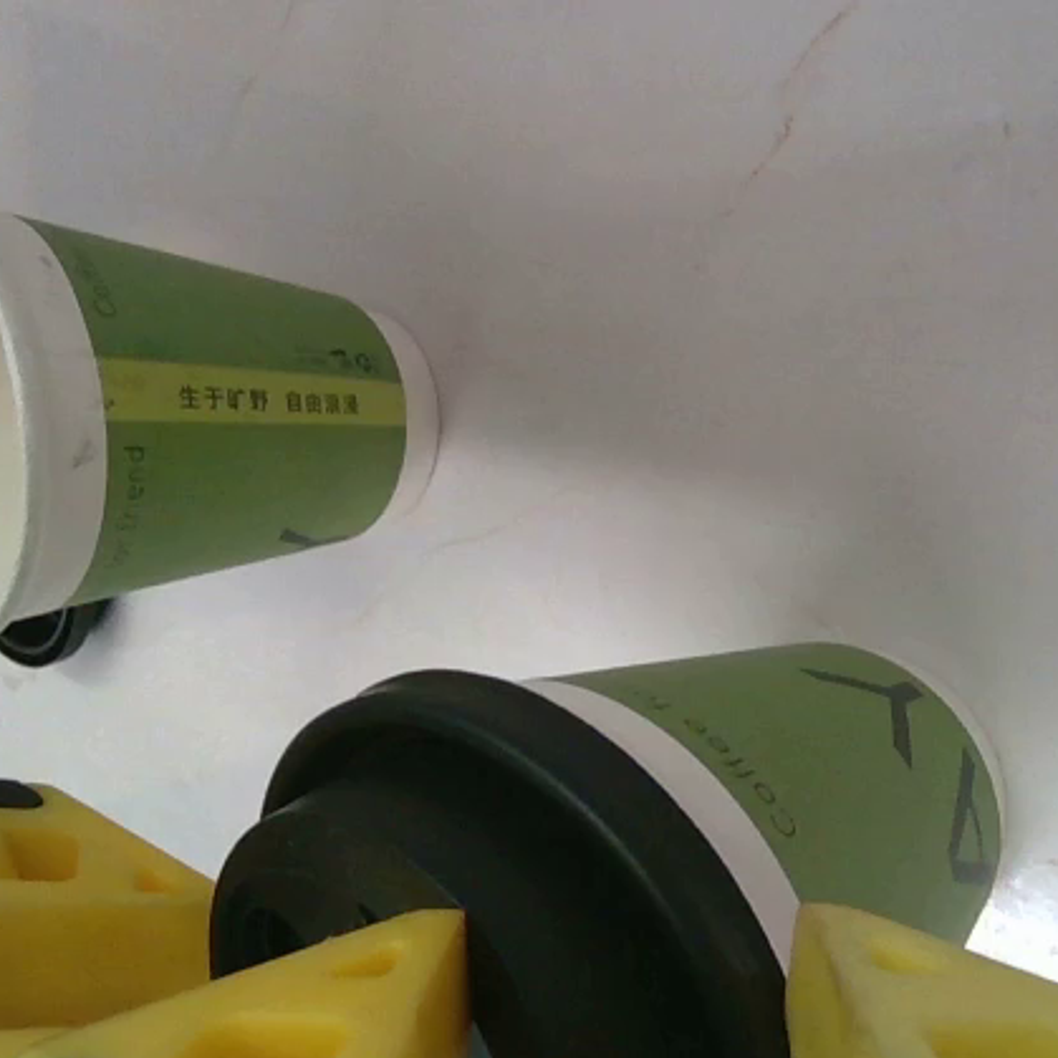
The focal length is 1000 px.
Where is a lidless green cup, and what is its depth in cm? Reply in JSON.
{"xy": [92, 417], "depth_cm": 17.9}
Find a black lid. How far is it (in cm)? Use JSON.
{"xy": [445, 789], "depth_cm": 10.3}
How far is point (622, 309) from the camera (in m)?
0.223
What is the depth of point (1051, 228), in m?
0.168
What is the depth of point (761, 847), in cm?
10.6
